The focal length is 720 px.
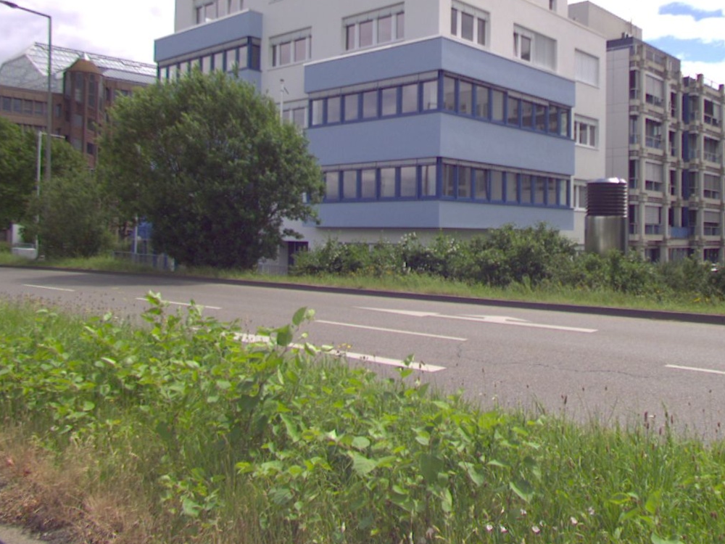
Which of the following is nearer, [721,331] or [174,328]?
[721,331]

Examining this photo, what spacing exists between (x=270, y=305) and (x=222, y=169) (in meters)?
8.68

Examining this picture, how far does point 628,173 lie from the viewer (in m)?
55.6

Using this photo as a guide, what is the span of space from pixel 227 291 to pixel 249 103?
19.0ft

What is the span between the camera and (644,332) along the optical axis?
32.5 feet

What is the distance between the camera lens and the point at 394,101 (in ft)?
127

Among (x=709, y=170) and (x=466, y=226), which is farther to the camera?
(x=709, y=170)

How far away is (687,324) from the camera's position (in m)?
10.4

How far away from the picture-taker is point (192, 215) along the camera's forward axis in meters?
20.0

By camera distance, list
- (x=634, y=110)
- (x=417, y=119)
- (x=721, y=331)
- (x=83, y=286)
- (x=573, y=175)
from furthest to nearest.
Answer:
(x=634, y=110) → (x=573, y=175) → (x=417, y=119) → (x=83, y=286) → (x=721, y=331)

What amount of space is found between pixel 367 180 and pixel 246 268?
720 inches

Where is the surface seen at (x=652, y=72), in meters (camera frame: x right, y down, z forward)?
(24.18, -16.09, 57.26)

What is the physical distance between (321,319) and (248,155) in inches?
376

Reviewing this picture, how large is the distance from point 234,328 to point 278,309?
2626mm

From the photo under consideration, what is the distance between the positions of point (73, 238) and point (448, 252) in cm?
1477

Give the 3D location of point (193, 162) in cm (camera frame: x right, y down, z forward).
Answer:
(-479, -307, 2102)

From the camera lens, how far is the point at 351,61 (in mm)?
33774

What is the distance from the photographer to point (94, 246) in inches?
1172

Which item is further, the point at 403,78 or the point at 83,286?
the point at 403,78

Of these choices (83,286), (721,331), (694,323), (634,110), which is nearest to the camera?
(721,331)

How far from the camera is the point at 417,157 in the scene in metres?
31.0

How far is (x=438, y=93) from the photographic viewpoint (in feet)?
99.2

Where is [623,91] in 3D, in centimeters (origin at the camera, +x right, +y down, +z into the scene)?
(2097, -1396, 5549)
